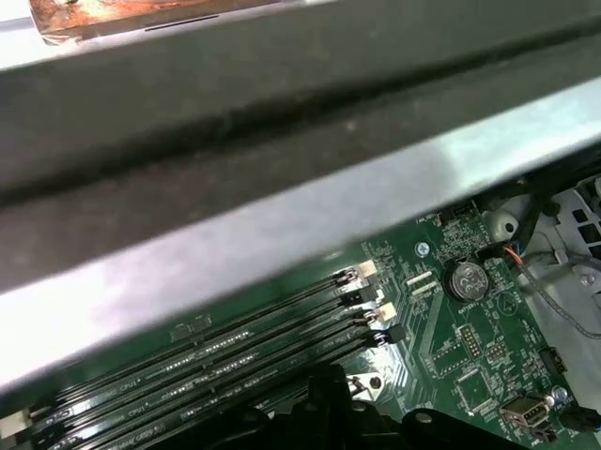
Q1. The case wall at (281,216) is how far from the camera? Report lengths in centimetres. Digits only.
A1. 2.6

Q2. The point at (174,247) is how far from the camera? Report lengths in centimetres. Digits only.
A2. 2.4

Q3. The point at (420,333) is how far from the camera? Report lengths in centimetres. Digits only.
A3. 18.1

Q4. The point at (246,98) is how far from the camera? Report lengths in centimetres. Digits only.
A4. 2.6

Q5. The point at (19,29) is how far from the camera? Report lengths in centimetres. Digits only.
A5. 19.8

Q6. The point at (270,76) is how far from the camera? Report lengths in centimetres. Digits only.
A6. 2.6

